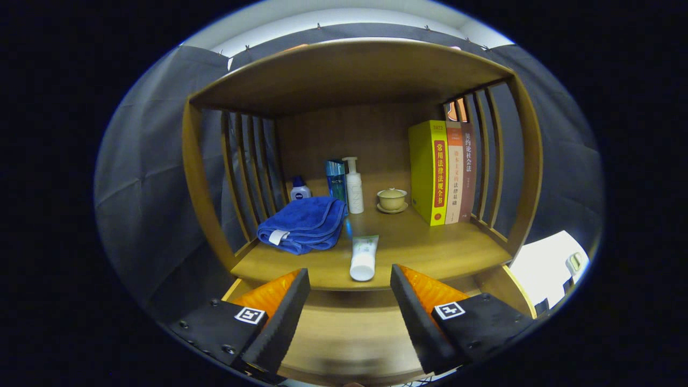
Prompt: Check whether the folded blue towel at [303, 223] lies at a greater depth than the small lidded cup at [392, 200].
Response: no

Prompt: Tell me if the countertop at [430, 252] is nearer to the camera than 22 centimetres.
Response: no

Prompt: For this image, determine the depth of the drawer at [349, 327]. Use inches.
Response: roughly 9.8 inches

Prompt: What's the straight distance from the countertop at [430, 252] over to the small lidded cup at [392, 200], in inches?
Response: roughly 8.1 inches

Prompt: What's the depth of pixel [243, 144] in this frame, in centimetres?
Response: roughly 34.2 centimetres

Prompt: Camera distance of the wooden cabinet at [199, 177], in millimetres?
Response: roughly 216 millimetres

